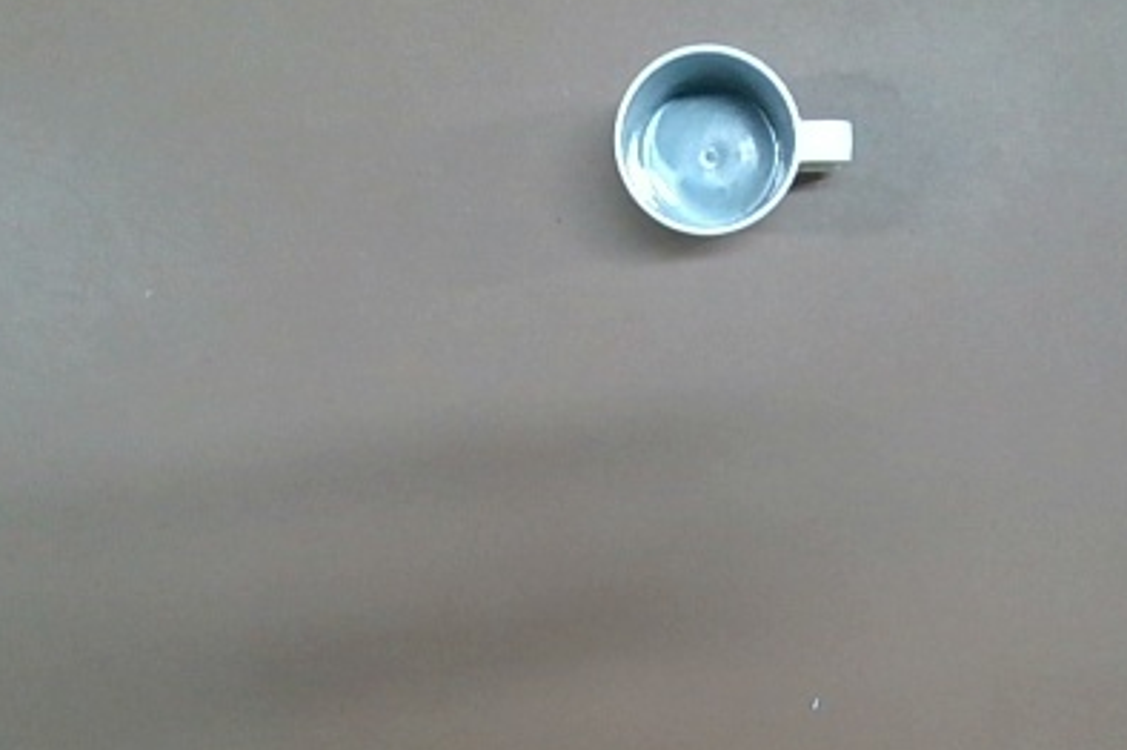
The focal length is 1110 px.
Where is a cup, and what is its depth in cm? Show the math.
Position in the image: (710, 138)
Edges: (668, 225), (775, 72)
Size in pixels = sqrt((775 - 668)^2 + (225 - 72)^2) = 187 px
Physical size ≈ 9.4 cm
Distance from the camera = focal length * physical size / size in pixels = 1110 * 9.4 / 187 = 55.8 cm
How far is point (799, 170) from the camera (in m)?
0.581
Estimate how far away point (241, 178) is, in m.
0.592
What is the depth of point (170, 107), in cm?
58.4
